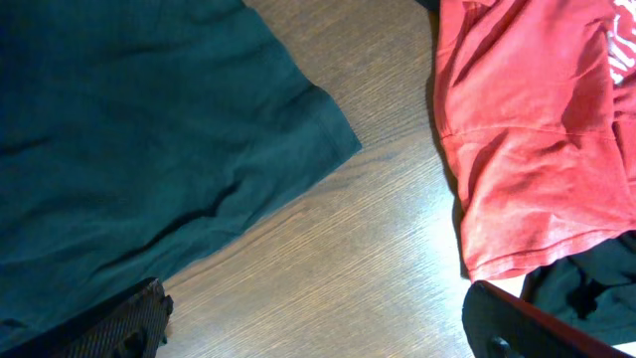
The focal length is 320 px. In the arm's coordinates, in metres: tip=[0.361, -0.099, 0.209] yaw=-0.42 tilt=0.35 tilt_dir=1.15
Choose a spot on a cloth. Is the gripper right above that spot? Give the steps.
Cloth: pixel (535, 115)
Spot straight below the gripper: (316, 195)
Offset right in the picture ≈ 0.199 m
Offset up in the picture ≈ 0.076 m
Picture right, in the arm's axes = (cos(yaw), sin(yaw)) = (cos(-0.42), sin(-0.42)) = (0.913, -0.408)
Picture up, in the arm's axes = (-sin(yaw), cos(yaw)) = (0.408, 0.913)
Move = offset right × picture right + offset up × picture up = 0.199 × (0.913, -0.408) + 0.076 × (0.408, 0.913) = (0.213, -0.012) m
Goal = tip + move = (0.361, -0.099) + (0.213, -0.012) = (0.574, -0.111) m
Length of the move = √(0.213² + (-0.012)²) = 0.213 m
Lined up (within 0.02 m)? 0.213 ≥ 0.02, so no
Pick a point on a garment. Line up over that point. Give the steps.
Garment: pixel (173, 130)
Spot straight below the gripper: (316, 195)
Offset right in the picture ≈ -0.136 m
Offset up in the picture ≈ 0.062 m
Picture right, in the arm's axes = (cos(yaw), sin(yaw)) = (cos(-0.42), sin(-0.42)) = (0.913, -0.408)
Picture up, in the arm's axes = (-sin(yaw), cos(yaw)) = (0.408, 0.913)
Move = offset right × picture right + offset up × picture up = -0.136 × (0.913, -0.408) + 0.062 × (0.408, 0.913) = (-0.099, 0.112) m
Goal = tip + move = (0.361, -0.099) + (-0.099, 0.112) = (0.262, 0.013) m
Length of the move = √((-0.099)² + 0.112²) = 0.149 m
Lined up before moving (within 0.02 m)? 0.149 ≥ 0.02, so no
